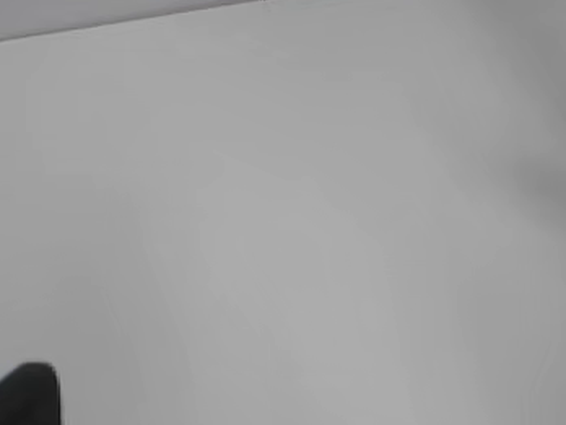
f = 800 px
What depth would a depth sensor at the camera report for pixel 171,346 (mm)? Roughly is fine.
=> 460
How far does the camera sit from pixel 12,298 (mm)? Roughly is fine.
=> 493
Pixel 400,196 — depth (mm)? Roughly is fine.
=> 533
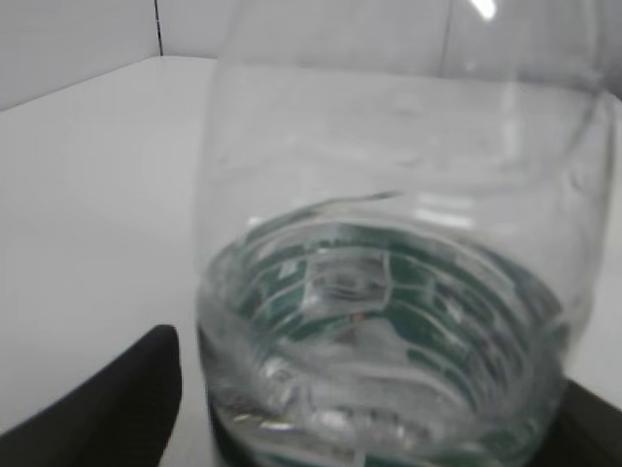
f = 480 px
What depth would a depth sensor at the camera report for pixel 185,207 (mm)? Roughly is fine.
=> 280
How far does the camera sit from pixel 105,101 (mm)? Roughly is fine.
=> 464
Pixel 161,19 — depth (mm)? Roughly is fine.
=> 655
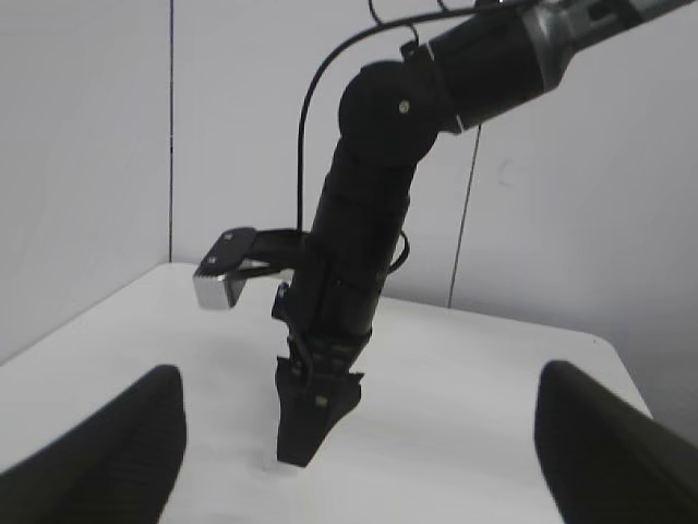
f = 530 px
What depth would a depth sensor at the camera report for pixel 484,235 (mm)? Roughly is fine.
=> 667
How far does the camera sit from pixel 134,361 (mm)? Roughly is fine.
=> 499
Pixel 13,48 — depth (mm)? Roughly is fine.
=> 440
